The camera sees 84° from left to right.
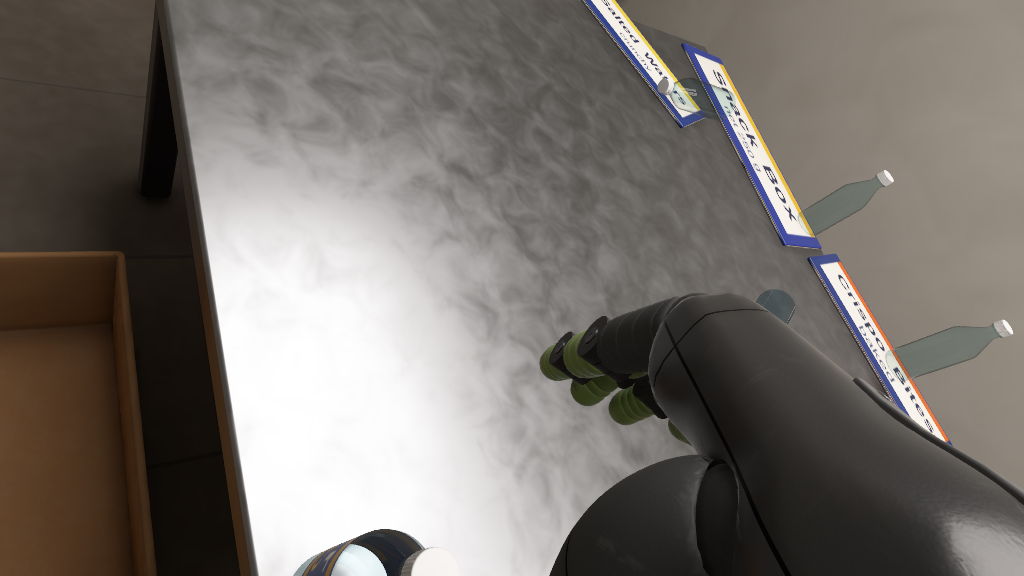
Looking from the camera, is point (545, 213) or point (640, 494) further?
point (545, 213)

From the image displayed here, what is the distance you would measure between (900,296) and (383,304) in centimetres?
220.8

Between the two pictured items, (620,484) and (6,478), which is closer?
(620,484)

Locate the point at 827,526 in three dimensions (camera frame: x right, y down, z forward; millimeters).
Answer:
(40, 30, 71)

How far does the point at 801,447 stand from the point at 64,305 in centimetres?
125.1

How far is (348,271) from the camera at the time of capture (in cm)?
63.4

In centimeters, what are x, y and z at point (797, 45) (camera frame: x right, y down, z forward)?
(120.8, -102.6, 239.4)

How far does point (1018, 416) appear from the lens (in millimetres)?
1891

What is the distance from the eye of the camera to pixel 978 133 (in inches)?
76.24

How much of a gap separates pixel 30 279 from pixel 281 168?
586mm

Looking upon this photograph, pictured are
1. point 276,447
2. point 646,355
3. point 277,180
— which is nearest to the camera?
point 646,355

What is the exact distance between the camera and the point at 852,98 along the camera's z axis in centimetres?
223.9

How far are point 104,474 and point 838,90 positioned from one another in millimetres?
2653

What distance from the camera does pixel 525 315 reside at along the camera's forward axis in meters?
0.748

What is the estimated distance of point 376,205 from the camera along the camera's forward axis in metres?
0.699

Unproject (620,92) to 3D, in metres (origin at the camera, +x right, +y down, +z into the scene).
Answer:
(0.228, -0.410, 1.188)

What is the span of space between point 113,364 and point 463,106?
839 mm

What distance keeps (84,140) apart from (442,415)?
1191 mm

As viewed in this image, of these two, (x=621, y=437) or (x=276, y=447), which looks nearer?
(x=276, y=447)

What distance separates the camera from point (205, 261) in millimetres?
555

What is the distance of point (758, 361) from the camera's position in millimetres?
103

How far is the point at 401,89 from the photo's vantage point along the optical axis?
2.699 feet

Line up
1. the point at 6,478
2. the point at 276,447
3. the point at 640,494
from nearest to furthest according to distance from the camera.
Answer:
the point at 640,494, the point at 276,447, the point at 6,478
